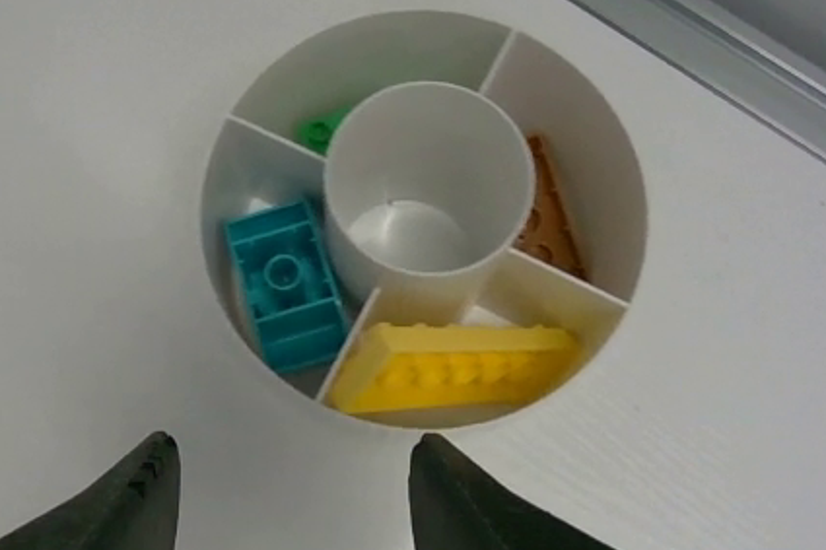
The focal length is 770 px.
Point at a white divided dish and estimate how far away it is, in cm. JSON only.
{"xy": [420, 189], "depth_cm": 30.3}
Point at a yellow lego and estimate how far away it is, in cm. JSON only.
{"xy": [403, 368], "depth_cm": 23.3}
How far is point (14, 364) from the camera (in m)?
0.339
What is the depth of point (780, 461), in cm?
31.6
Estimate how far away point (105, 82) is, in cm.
36.7
